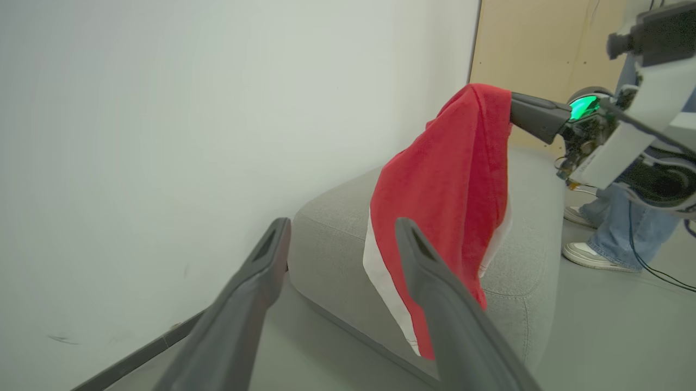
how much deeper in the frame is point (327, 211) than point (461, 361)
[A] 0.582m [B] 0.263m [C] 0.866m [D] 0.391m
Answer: [A]
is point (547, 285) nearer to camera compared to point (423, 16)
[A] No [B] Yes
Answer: [B]
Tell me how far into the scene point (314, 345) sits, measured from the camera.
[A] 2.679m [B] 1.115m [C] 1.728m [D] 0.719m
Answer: [D]
